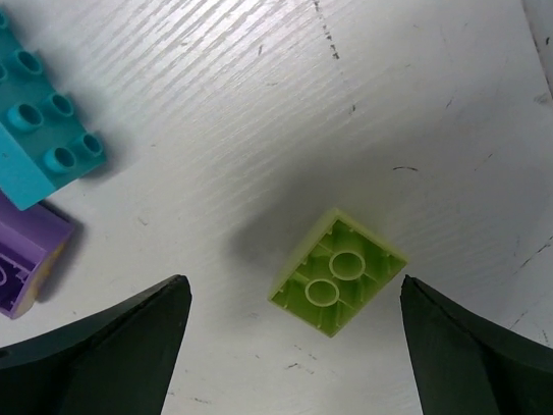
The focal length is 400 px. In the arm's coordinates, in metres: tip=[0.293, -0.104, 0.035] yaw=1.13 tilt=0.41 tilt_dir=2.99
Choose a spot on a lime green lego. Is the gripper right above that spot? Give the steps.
Lime green lego: pixel (342, 263)
Spot straight below the gripper: (298, 275)
Error right in the picture ~ 0.017 m
Error up in the picture ~ 0.007 m
Picture right, in the arm's axes = (cos(yaw), sin(yaw)) = (cos(1.13), sin(1.13)) = (0.427, 0.904)
Picture up, in the arm's axes = (-sin(yaw), cos(yaw)) = (-0.904, 0.427)
Move = error right * picture right + error up * picture up = 0.017 * (0.427, 0.904) + 0.007 * (-0.904, 0.427) = (0.001, 0.018) m
New position = tip + move = (0.293, -0.104) + (0.001, 0.018) = (0.294, -0.086) m
Length of the move = sqrt(0.001**2 + 0.018**2) = 0.018 m
Lined up (within 0.02 m)? 0.018 < 0.02, so yes
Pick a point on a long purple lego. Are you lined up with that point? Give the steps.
Long purple lego: pixel (24, 241)
Spot straight below the gripper: (298, 275)
Error right in the picture ~ -0.114 m
Error up in the picture ~ 0.008 m
Picture right, in the arm's axes = (cos(yaw), sin(yaw)) = (cos(1.13), sin(1.13)) = (0.427, 0.904)
Picture up, in the arm's axes = (-sin(yaw), cos(yaw)) = (-0.904, 0.427)
Move = error right * picture right + error up * picture up = -0.114 * (0.427, 0.904) + 0.008 * (-0.904, 0.427) = (-0.056, -0.100) m
New position = tip + move = (0.293, -0.104) + (-0.056, -0.100) = (0.237, -0.204) m
Length of the move = sqrt((-0.056)**2 + (-0.100)**2) = 0.115 m
Lined up (within 0.02 m)? 0.115 >= 0.02, so no
